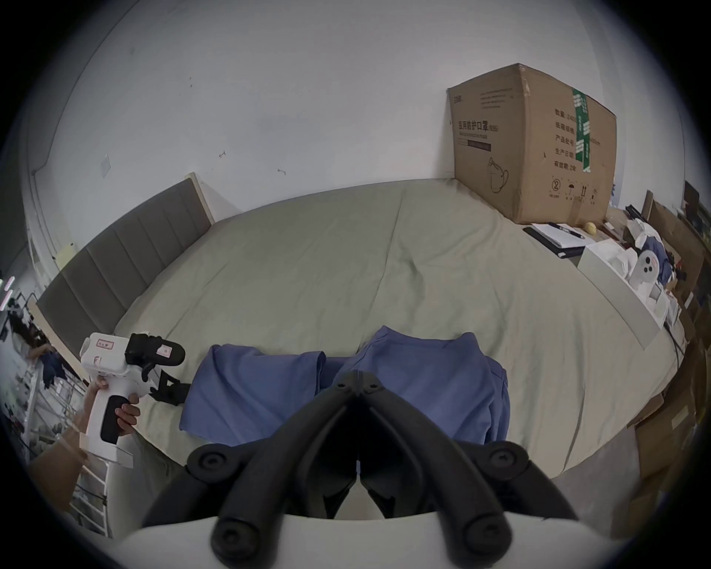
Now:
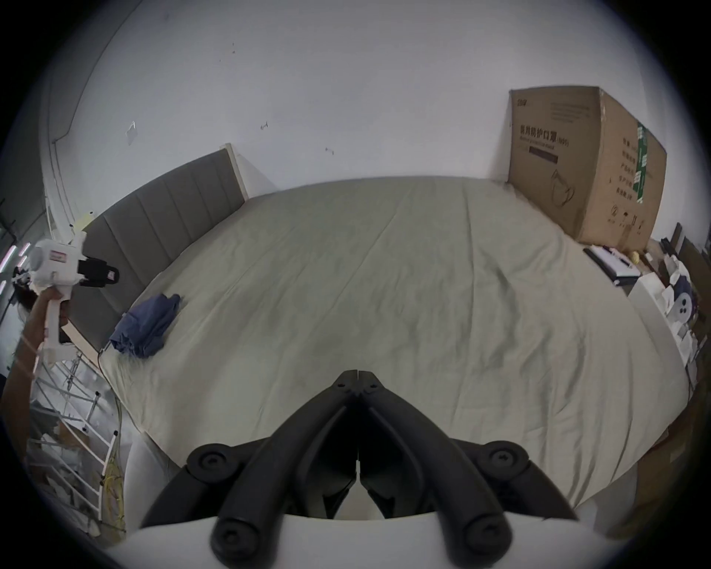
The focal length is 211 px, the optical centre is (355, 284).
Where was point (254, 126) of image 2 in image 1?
[214, 154]
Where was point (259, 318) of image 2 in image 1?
[210, 322]
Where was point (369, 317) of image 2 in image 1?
[287, 312]
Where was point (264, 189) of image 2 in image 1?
[228, 213]
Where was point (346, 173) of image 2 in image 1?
[299, 190]
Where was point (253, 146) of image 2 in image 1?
[214, 173]
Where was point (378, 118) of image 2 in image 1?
[322, 135]
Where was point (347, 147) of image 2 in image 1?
[297, 166]
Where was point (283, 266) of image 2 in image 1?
[232, 280]
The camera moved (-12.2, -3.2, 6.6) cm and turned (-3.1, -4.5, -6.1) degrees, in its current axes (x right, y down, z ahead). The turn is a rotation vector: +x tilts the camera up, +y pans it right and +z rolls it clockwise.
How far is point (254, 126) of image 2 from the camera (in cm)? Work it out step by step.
Match in image 1: (214, 154)
Lens distortion: too large to triangulate
Depth: about 86.2 cm
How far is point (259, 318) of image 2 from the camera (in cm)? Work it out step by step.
Match in image 1: (210, 322)
Lens distortion: too large to triangulate
Depth: about 35.7 cm
